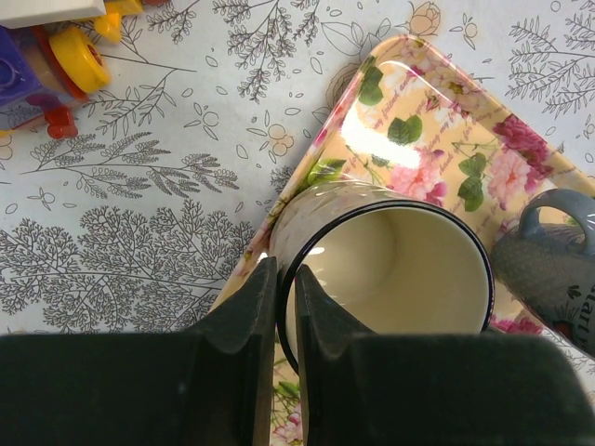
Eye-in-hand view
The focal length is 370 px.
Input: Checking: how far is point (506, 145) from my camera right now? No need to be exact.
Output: 9 in
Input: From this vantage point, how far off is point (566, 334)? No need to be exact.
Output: 7 in
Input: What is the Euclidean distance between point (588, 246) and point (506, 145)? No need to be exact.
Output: 3 in
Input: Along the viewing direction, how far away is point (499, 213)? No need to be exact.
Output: 9 in
